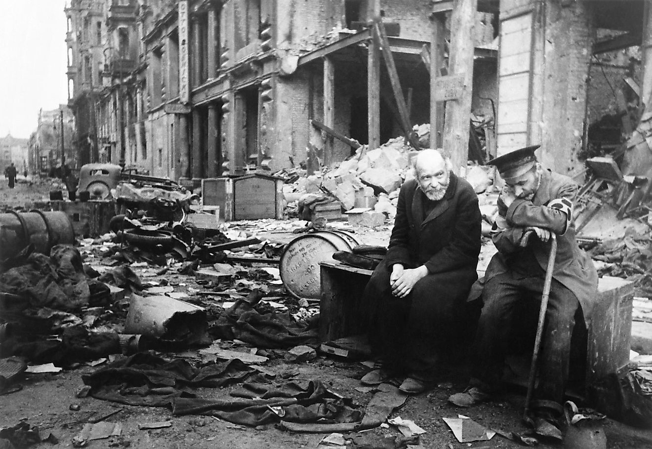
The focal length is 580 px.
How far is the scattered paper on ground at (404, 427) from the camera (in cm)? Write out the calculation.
Edges: (387, 421), (426, 432)
True size ≈ 25.5 cm
Apparent size = √((426 - 387)² + (432 - 421)²) = 41 px
Distance from the camera = focal length × true size / apparent size = 580 × 25.5 / 41 = 360.7 cm
